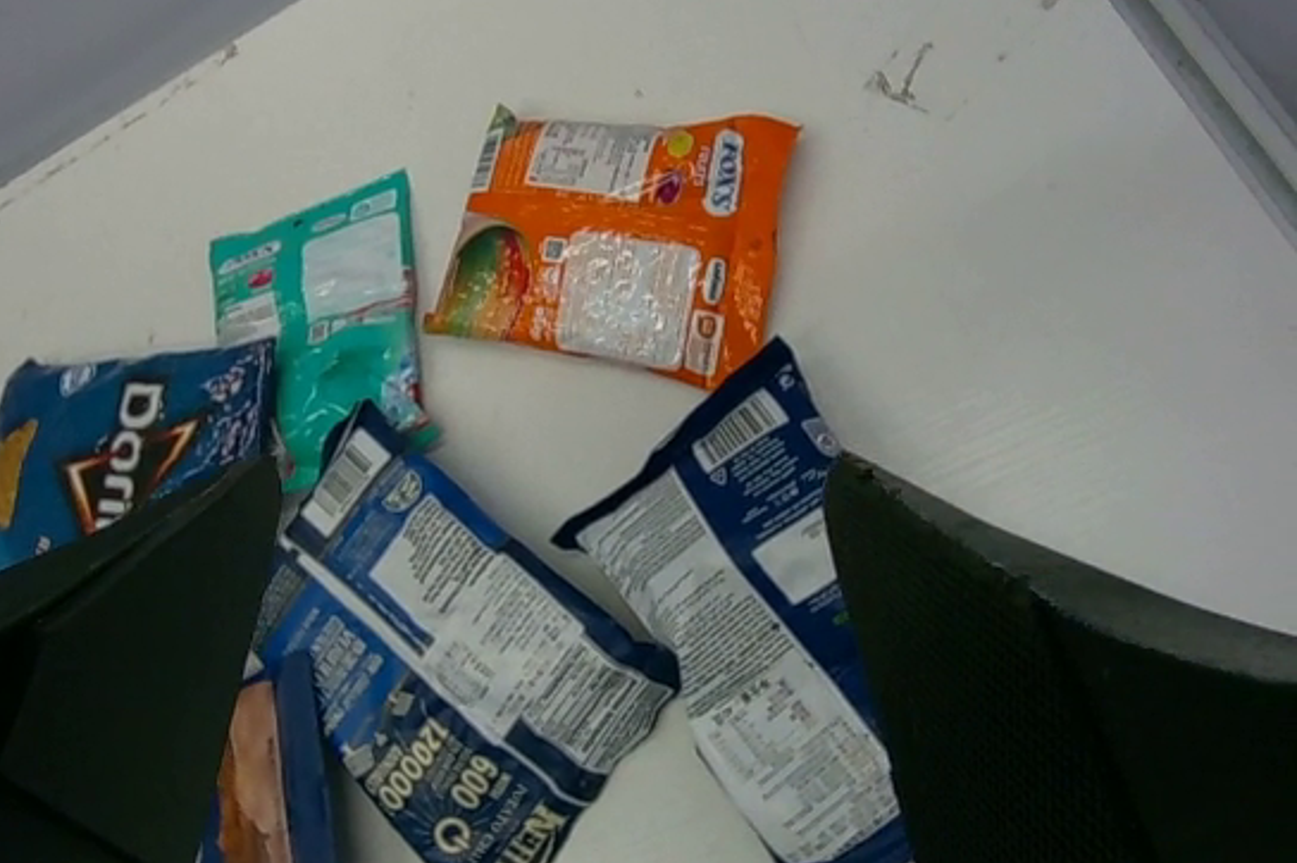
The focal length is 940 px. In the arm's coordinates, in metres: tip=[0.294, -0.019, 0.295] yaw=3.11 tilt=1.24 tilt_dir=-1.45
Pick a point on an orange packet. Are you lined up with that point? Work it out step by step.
Orange packet: at (618, 246)
Where the gripper would land if lowered straight down: (792, 577)
Gap right in the picture ≈ -0.073 m
Gap up in the picture ≈ 0.156 m
Picture right, in the arm's axes = (cos(yaw), sin(yaw)) = (cos(3.11), sin(3.11)) = (-1.000, 0.032)
Picture up, in the arm's axes = (-sin(yaw), cos(yaw)) = (-0.032, -1.000)
Move = gap right · picture right + gap up · picture up = -0.073 · (-1.000, 0.032) + 0.156 · (-0.032, -1.000) = (0.068, -0.158) m
New position = tip + move = (0.294, -0.019) + (0.068, -0.158) = (0.362, -0.177) m
Distance to move = √(0.068² + (-0.158)²) = 0.172 m
Lined up (within 0.02 m)? 0.172 ≥ 0.02, so no
